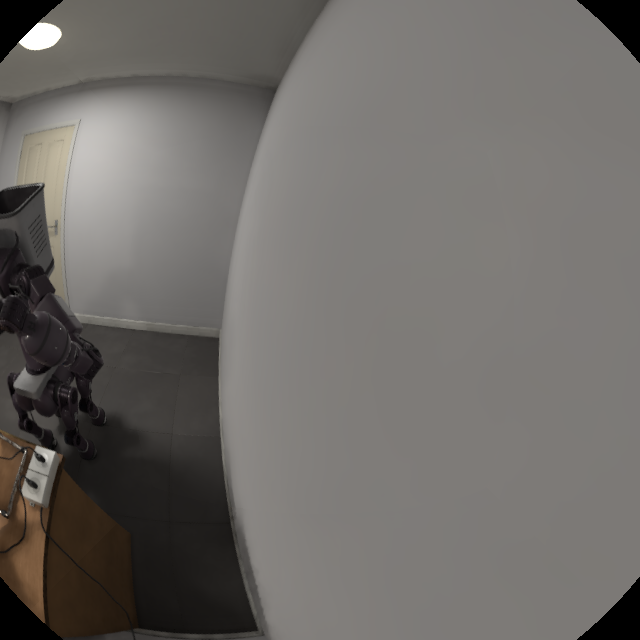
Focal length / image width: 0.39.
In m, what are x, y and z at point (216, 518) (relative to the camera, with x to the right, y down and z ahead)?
(-0.540, 1.035, 0.916)

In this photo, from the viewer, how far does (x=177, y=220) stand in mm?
1765

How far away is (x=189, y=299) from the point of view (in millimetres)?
2139

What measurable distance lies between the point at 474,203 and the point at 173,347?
2454mm

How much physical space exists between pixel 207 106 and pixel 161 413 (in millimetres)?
2419

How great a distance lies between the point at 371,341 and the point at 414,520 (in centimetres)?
7.8

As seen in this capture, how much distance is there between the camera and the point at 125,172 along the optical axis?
1.369 m

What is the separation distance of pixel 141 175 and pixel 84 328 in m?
1.613

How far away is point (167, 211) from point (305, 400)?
2.228m

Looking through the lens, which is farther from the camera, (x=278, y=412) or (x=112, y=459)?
(x=112, y=459)

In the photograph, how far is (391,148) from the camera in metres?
0.100

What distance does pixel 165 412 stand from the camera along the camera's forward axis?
4.609 feet

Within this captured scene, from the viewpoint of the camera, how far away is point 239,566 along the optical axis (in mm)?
712

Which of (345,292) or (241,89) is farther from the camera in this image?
(241,89)

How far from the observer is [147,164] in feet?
4.663

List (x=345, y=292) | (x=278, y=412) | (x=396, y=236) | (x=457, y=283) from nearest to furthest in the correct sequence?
(x=457, y=283), (x=396, y=236), (x=345, y=292), (x=278, y=412)

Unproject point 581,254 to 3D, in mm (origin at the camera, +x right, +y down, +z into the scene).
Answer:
(59, -15, 32)

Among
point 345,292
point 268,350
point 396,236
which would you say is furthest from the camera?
point 268,350

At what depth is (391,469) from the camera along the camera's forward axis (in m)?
0.083

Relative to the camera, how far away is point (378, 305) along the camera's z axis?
0.344ft

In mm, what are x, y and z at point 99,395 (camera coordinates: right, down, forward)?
(-1616, 553, 1240)

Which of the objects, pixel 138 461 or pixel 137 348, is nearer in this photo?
pixel 138 461

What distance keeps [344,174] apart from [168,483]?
1.568 m
